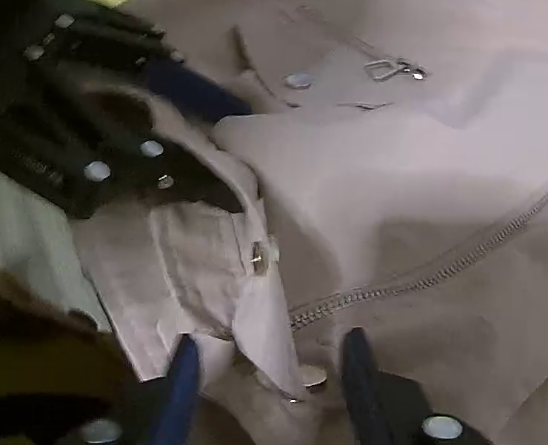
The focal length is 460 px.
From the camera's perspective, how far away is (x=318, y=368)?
0.149 m

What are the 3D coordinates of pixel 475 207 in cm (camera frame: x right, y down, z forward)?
(9.0, -0.7, 19.1)

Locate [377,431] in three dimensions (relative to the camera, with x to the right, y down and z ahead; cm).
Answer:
(2.0, 4.0, 8.0)

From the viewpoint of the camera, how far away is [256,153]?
20.5 centimetres

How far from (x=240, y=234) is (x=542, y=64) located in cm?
25.1

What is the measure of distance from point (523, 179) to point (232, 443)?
0.579 feet

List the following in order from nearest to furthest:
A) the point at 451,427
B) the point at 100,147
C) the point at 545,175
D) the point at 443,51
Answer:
the point at 451,427, the point at 100,147, the point at 545,175, the point at 443,51

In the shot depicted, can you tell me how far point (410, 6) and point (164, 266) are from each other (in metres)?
0.271

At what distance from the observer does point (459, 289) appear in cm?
16.9

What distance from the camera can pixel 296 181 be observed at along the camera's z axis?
0.193 metres

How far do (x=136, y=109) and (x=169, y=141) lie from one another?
0.071 ft

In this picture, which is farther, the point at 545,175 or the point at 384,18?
the point at 384,18

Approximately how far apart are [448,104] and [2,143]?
21.8 centimetres

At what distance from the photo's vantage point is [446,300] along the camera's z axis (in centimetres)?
16.6

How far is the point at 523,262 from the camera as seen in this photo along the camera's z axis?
175 mm

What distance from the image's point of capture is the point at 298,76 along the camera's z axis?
0.885ft

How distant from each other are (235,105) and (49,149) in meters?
0.117

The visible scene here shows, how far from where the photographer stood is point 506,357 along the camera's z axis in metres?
0.150

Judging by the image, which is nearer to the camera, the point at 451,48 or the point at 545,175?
the point at 545,175

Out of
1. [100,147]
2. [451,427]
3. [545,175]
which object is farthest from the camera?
[545,175]

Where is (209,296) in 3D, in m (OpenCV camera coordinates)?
(-0.024, 0.027, 0.164)

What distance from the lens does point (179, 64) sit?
219 millimetres

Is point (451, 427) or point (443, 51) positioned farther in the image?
point (443, 51)
